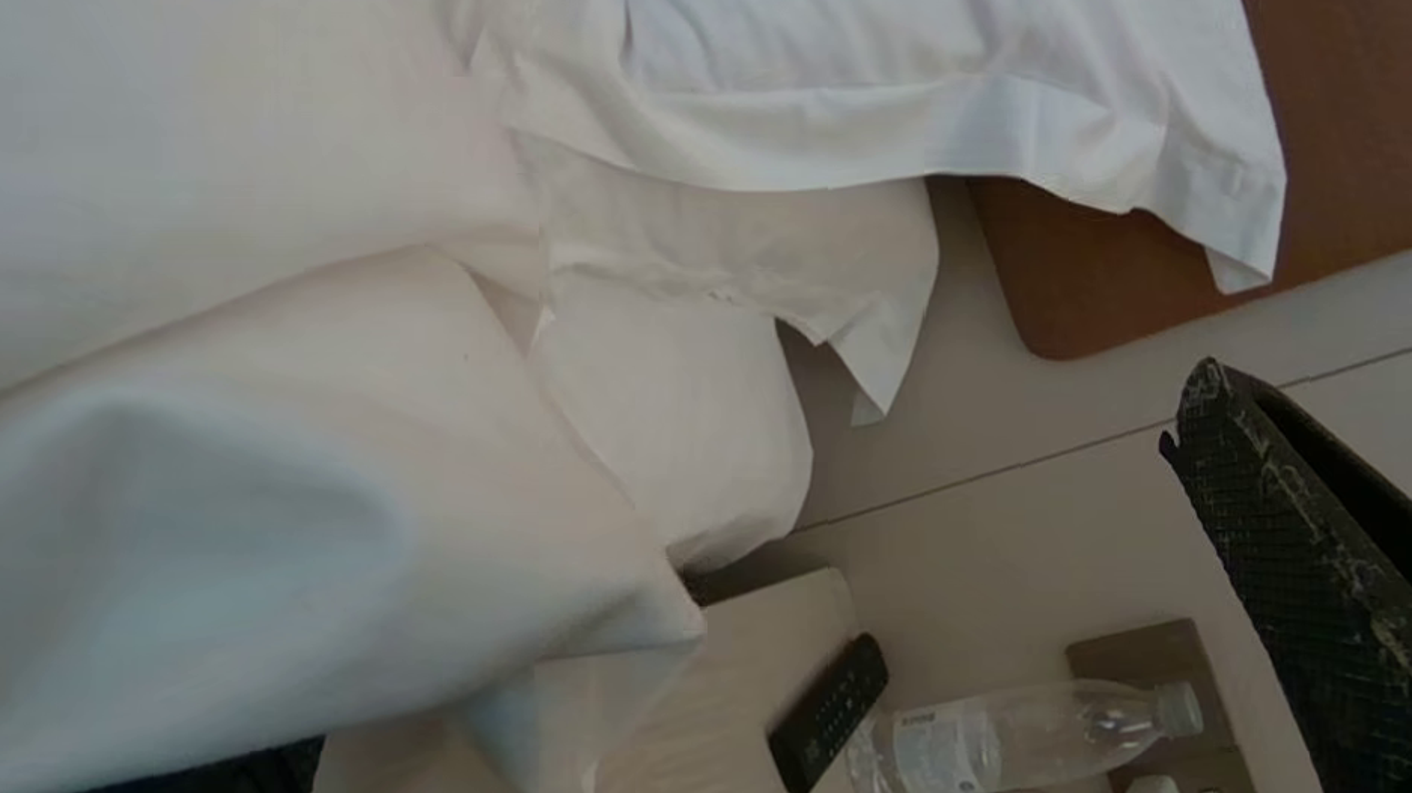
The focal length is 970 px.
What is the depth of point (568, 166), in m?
0.430
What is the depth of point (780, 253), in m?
0.573
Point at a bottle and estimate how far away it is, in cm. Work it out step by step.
Position in the image: (1027, 739)
Opposite edges: (846, 767), (1201, 709)
Size in the image = sqrt((1201 - 846)^2 + (767 - 709)^2) = 360 px
Physical size: about 24.6 cm
Distance = focal length * physical size / size in the image = 970 * 24.6 / 360 = 66.3 cm
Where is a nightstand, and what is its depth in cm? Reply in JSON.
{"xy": [733, 726], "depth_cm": 60.9}
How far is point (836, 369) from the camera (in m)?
0.812
